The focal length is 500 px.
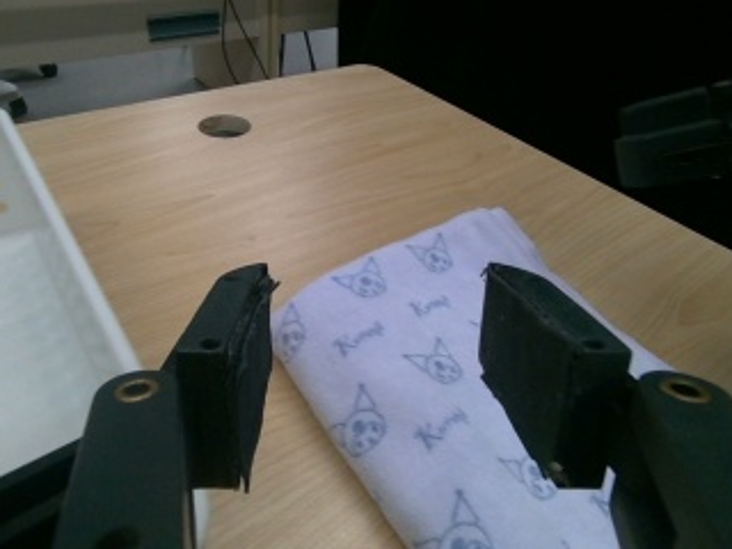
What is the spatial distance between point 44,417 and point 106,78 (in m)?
2.02

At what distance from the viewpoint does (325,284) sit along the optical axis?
0.26 meters

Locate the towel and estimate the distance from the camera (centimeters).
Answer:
(424, 378), 22.9 centimeters

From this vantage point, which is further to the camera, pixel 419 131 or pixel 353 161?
pixel 419 131

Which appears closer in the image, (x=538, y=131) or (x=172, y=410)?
(x=172, y=410)

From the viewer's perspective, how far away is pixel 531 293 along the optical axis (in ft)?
0.30

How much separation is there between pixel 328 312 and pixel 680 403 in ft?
0.63

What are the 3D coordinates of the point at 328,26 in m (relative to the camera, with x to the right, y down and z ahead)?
(-0.127, -0.818, 1.625)

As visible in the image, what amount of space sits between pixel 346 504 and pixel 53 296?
20.1 centimetres

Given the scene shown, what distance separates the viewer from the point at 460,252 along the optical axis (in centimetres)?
30.6

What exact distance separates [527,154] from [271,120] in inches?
9.88

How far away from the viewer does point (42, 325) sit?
0.26 m

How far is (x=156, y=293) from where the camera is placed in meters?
0.29

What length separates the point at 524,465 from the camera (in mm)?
213

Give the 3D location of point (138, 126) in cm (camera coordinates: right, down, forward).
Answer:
(-21.0, -13.6, 44.1)

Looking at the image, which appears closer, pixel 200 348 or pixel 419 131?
pixel 200 348

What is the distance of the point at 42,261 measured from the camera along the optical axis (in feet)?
0.95

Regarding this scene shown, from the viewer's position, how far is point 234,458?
7.4 cm
